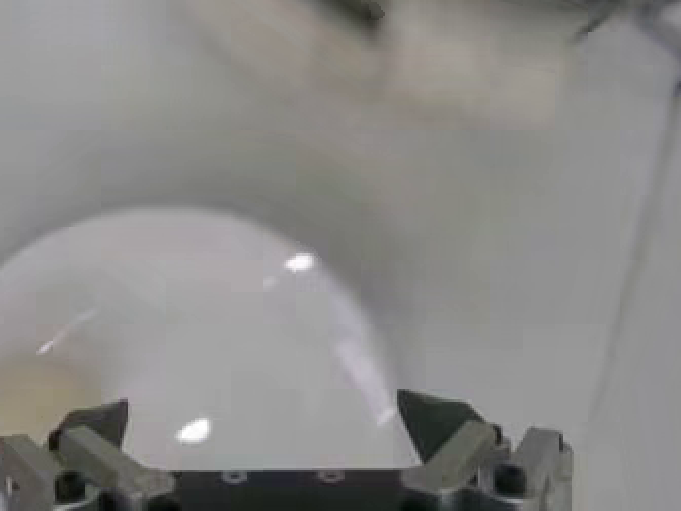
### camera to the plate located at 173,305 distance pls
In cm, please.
approximately 41.1cm

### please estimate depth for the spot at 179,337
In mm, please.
approximately 417mm

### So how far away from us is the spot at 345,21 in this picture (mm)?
approximately 300mm

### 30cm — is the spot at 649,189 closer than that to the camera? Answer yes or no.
no

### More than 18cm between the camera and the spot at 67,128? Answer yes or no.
yes

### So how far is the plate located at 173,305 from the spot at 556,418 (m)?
approximately 0.318m

